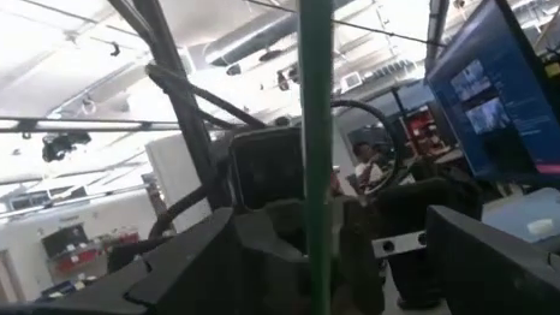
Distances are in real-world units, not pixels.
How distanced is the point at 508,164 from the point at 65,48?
3.579 meters

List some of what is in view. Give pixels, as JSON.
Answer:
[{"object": "stick", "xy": [315, 116]}]

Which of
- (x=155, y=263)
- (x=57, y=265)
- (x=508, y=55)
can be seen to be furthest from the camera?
(x=57, y=265)

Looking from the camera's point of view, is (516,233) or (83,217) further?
(83,217)

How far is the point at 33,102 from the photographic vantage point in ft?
12.671

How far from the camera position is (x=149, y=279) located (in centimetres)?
6.7

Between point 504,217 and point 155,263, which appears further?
point 504,217

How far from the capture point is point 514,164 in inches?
38.42

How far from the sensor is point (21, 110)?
3.892 m

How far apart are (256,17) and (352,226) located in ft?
12.691

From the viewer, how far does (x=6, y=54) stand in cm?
321.1

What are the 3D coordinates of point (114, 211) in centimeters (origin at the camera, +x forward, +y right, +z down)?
(491.8, -205.4, 66.6)

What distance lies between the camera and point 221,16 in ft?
12.055

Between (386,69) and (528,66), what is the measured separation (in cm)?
392.0

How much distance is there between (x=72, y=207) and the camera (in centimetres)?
480.4

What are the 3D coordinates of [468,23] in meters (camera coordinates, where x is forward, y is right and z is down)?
(0.906, 0.448, -0.319)

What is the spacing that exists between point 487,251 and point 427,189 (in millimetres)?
148

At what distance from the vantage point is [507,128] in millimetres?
941
